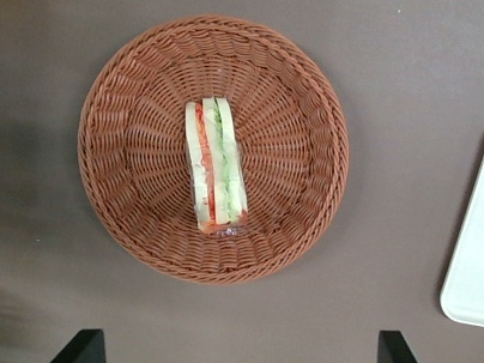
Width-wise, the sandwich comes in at 5 cm.
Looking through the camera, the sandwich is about 46 cm away.
